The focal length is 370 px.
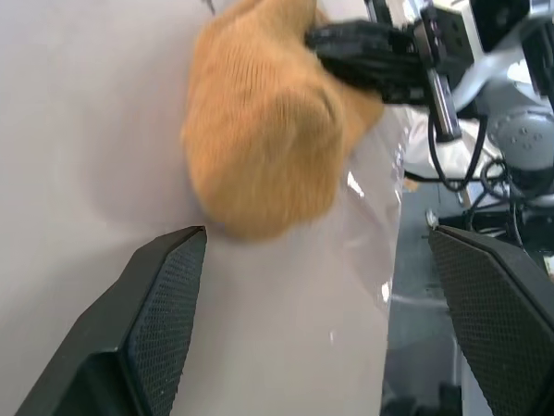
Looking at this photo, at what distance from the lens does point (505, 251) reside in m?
0.075

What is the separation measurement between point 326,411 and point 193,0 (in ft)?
0.533

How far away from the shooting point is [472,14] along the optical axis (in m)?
0.202

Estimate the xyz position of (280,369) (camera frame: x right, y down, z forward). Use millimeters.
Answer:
(1, 54, 121)

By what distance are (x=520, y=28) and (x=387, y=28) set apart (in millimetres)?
66

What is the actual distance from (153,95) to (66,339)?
74 mm

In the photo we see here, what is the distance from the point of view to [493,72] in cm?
21.3

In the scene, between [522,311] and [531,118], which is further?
[531,118]

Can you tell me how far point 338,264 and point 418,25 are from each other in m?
0.148

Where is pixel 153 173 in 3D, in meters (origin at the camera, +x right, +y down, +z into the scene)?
(-0.034, -0.009, 0.102)

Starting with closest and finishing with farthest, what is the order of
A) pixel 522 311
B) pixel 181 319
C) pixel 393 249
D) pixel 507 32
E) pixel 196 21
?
pixel 522 311 < pixel 181 319 < pixel 196 21 < pixel 507 32 < pixel 393 249

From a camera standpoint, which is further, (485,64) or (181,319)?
(485,64)

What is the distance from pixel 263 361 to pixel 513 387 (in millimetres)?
71

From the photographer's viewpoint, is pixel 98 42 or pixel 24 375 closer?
pixel 24 375

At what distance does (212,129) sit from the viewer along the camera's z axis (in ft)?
0.340

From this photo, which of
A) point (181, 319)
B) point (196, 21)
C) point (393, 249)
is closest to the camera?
point (181, 319)

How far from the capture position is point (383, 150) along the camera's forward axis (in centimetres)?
26.9

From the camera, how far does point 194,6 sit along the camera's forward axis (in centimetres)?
13.8

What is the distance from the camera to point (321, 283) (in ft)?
0.512

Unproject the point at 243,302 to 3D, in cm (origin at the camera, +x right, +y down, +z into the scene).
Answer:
(-1.0, 3.0, 11.5)

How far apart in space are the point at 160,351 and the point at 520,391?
66mm

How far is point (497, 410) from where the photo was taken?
0.070m

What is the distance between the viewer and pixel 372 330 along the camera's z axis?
0.595ft
